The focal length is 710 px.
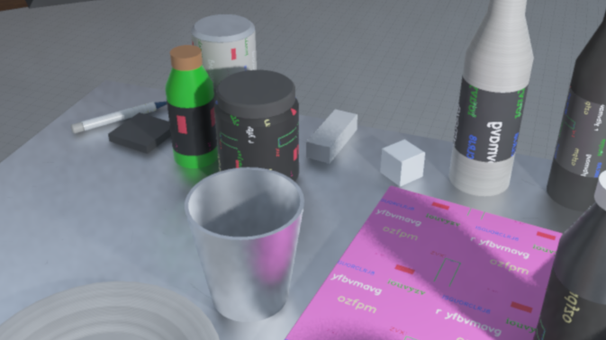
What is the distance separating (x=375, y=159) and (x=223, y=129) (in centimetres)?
17.5

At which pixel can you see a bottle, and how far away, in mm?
(603,90), 604 mm

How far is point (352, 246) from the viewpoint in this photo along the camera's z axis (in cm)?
60.7

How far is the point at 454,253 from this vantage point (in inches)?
23.56

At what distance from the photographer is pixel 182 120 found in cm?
70.5

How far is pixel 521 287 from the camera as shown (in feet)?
1.853

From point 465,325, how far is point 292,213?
0.155m

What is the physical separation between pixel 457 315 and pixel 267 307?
145 mm

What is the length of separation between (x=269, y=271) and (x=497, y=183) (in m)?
0.274

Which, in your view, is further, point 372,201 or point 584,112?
point 372,201

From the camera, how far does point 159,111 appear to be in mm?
834

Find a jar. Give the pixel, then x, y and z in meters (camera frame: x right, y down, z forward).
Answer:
(257, 122), at (-0.041, -0.043, 0.645)

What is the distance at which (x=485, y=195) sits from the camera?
0.695 m

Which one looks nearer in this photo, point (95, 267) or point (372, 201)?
point (95, 267)

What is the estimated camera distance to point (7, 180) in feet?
2.364

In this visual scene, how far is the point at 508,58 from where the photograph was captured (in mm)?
614

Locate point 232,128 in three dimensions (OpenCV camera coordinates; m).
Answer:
(-0.064, -0.038, 0.651)

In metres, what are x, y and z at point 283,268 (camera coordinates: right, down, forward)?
(-0.015, 0.074, 0.537)

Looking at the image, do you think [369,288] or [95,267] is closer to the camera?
[369,288]
